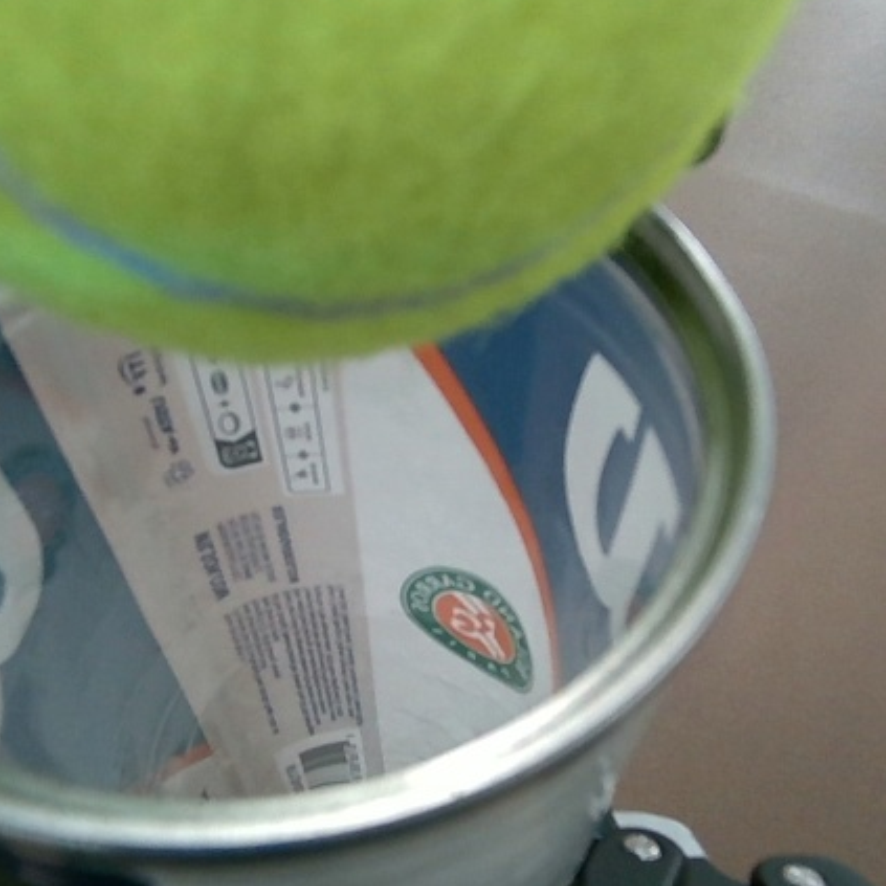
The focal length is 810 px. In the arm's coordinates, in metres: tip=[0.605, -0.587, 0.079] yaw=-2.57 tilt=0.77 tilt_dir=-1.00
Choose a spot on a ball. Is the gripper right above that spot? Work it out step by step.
Ball: pixel (288, 139)
Going straight down, the gripper lands at: (345, 787)
Gap right in the image ≈ 0.005 m, after correcting for the viewing angle (in raw pixels, the point is left of the landing spot)
Gap up in the image ≈ 0.003 m
Image right, in the arm's axes = (cos(yaw), sin(yaw)) = (cos(-2.57), sin(-2.57)) = (-0.841, -0.541)
Image up, in the arm's axes = (-sin(yaw), cos(yaw)) = (0.541, -0.841)
Move = gap right × image right + gap up × image up = 0.005 × (-0.841, -0.541) + 0.003 × (0.541, -0.841) = (-0.003, -0.005) m
New position = tip + move = (0.605, -0.587) + (-0.003, -0.005) = (0.602, -0.592) m
Distance to move = √((-0.003)² + (-0.005)²) = 0.006 m
Lined up (within 0.02 m)? 0.006 < 0.02, so yes
